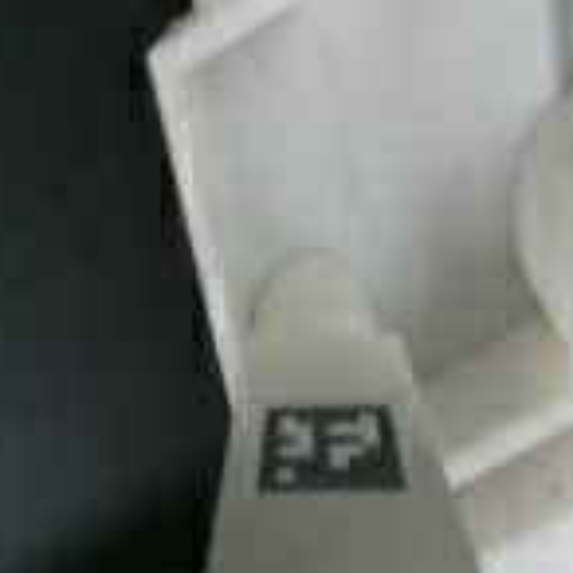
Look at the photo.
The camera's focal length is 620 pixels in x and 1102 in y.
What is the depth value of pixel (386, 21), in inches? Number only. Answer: 5.7
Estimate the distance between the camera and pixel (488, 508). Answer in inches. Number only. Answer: 6.0
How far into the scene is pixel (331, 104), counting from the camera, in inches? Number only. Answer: 5.8
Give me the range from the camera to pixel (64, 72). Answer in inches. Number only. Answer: 5.8
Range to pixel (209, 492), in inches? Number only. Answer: 6.6
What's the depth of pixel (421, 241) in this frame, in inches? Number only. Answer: 6.1
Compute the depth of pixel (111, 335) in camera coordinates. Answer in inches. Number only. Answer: 6.3
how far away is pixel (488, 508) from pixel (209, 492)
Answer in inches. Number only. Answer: 2.9
